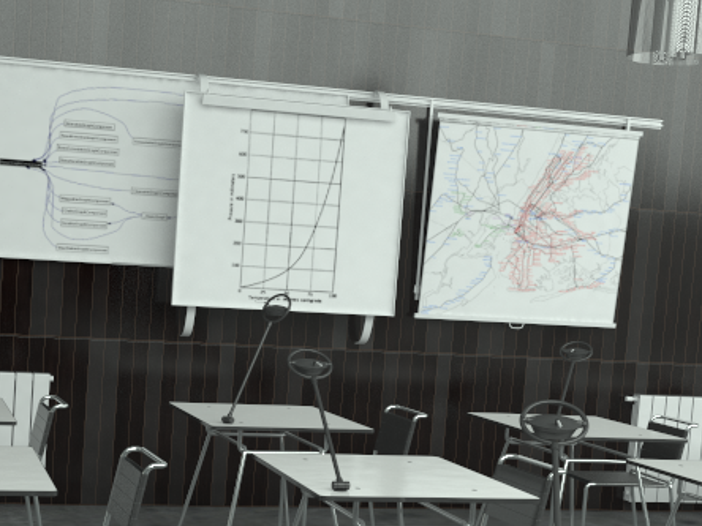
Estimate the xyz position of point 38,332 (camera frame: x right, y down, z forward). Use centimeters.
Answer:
(-160, 36, 712)

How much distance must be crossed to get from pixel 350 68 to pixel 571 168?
134cm

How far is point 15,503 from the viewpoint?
7114 millimetres

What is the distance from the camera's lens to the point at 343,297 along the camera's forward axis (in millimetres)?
7365

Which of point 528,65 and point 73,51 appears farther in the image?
point 528,65

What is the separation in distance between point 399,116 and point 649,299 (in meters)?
1.89

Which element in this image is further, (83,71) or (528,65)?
(528,65)

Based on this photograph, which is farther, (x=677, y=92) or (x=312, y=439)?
(x=677, y=92)

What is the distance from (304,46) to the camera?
24.7ft

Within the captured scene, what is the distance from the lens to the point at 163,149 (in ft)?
23.8

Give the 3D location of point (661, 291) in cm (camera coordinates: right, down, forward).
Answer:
(179, 17, 816)

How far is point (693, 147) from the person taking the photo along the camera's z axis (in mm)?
8211

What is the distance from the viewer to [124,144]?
721cm

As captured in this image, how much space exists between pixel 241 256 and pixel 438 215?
3.75ft

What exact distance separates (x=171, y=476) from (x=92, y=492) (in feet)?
1.39

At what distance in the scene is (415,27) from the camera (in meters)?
7.72

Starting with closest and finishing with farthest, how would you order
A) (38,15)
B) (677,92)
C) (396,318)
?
(38,15)
(396,318)
(677,92)

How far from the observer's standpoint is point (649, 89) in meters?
8.13

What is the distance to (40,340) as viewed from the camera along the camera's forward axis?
280 inches

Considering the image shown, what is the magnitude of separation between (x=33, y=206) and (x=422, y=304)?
2.14 meters

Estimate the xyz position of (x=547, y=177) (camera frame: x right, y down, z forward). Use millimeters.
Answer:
(1077, -462, 7787)

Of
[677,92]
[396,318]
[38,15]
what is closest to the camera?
[38,15]

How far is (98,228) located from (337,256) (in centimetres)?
124
